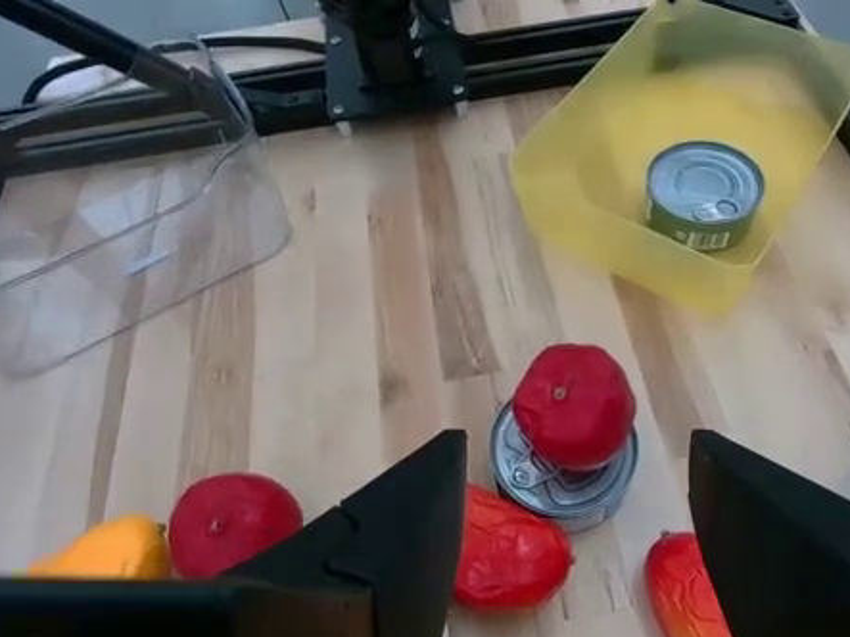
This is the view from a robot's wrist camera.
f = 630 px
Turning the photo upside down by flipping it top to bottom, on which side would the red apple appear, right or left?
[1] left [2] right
[1] left
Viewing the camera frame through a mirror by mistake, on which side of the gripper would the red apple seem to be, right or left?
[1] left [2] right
[2] right
